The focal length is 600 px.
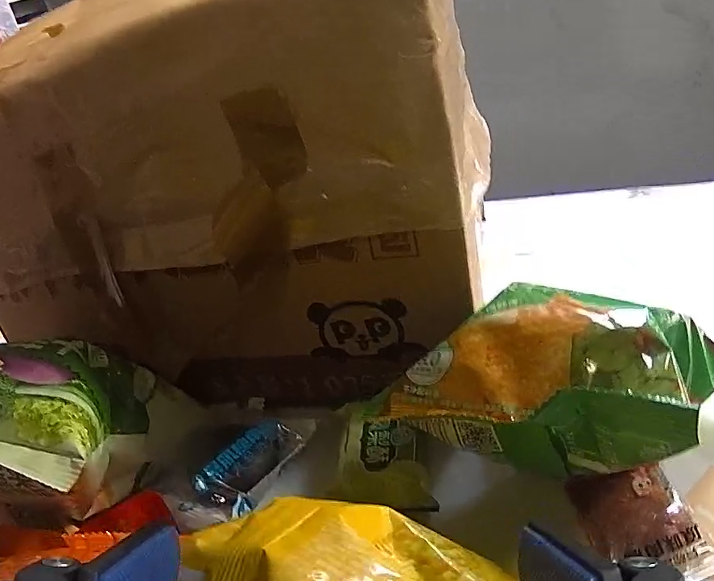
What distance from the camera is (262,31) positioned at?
209mm

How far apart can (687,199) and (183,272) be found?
398mm

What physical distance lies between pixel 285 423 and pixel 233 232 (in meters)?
0.09

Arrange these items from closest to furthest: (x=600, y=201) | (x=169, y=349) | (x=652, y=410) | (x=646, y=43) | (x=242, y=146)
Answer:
(x=652, y=410) → (x=242, y=146) → (x=169, y=349) → (x=600, y=201) → (x=646, y=43)

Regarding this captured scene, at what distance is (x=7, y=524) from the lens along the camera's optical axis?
23.9 cm

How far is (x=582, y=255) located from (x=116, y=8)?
0.32 metres

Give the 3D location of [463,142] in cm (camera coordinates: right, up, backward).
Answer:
(4.5, 6.4, -25.0)

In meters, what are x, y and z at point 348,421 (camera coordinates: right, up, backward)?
(-0.004, -0.061, -0.278)

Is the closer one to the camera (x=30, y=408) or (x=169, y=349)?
(x=30, y=408)

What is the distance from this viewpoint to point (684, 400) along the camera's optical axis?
0.16 meters

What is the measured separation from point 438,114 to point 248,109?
0.241 feet

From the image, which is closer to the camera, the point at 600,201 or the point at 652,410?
the point at 652,410

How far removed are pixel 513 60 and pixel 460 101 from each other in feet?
4.23

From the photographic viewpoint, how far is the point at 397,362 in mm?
286

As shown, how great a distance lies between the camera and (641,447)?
170 millimetres

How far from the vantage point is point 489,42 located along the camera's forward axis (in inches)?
53.66

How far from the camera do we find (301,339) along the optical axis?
289 millimetres

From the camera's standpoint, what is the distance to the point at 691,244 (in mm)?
379

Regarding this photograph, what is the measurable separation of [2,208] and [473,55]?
1.31m

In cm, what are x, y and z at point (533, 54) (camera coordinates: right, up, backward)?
(43.0, 59.5, -136.9)

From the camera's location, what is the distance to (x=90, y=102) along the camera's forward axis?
23.7cm

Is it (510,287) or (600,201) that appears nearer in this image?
(510,287)

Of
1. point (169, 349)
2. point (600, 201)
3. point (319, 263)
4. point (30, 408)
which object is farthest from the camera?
point (600, 201)
